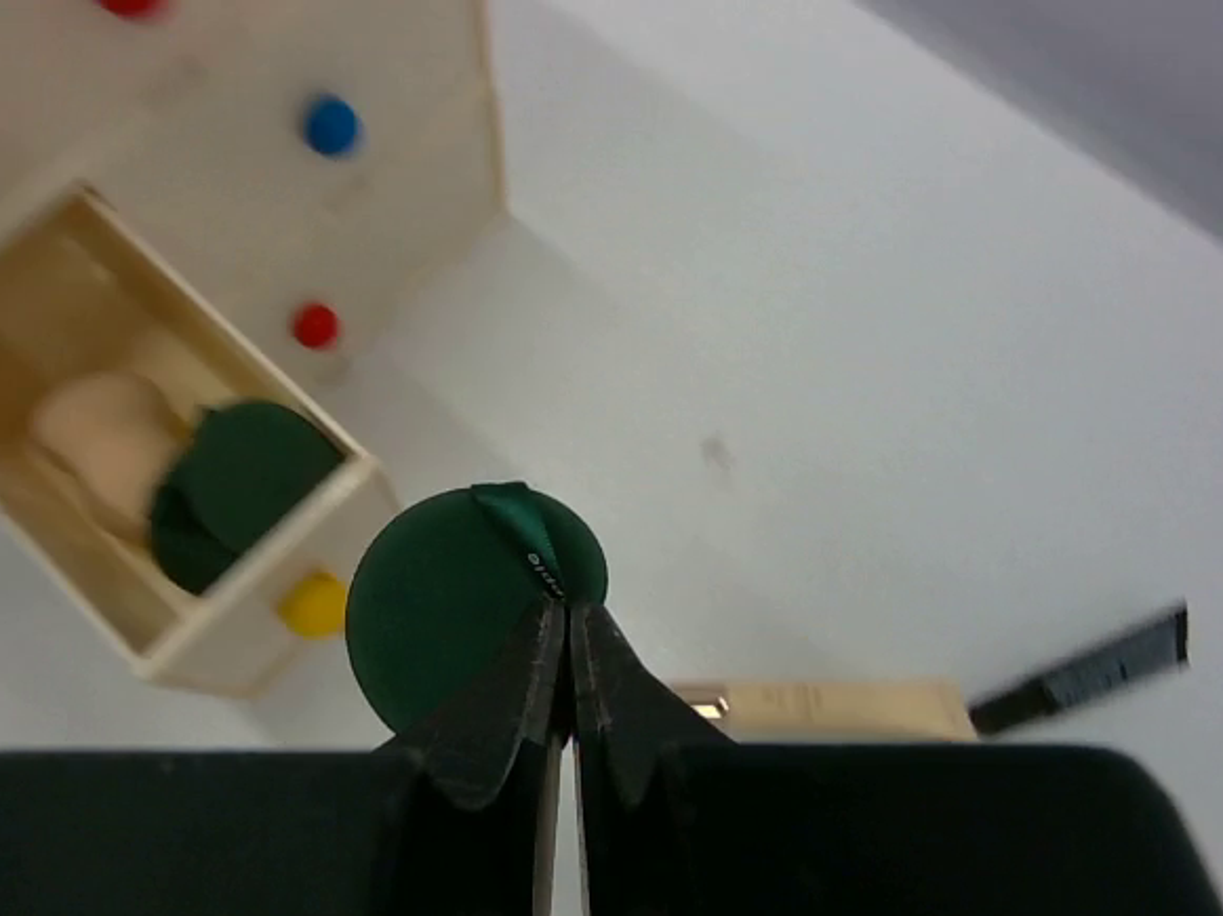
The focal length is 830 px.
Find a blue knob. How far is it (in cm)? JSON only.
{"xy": [331, 127], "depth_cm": 27.4}
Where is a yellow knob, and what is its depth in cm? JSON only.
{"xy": [312, 609], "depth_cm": 22.1}
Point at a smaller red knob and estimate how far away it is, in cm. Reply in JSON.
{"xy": [316, 321], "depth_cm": 33.9}
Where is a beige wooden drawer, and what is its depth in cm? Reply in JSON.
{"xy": [74, 300], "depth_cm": 26.1}
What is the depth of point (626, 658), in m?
0.111
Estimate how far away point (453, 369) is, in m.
0.377
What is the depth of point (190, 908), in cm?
3.0
